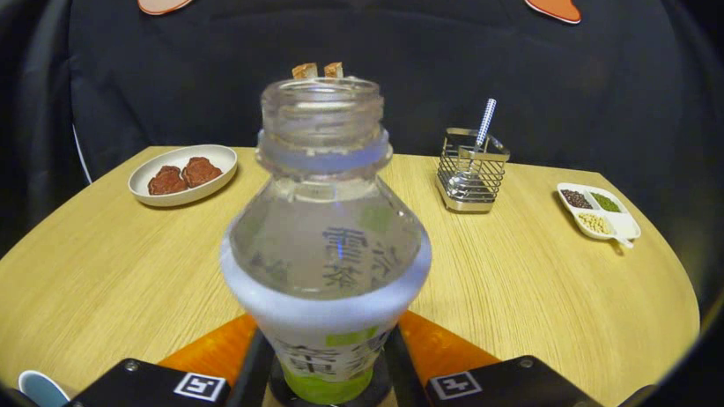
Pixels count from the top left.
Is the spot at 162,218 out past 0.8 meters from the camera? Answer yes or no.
no
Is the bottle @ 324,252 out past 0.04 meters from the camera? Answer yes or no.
yes
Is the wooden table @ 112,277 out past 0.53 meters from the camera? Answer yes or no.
no
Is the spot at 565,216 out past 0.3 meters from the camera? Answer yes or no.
yes
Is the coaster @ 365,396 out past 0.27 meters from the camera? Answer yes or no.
no
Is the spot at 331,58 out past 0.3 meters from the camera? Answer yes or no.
yes
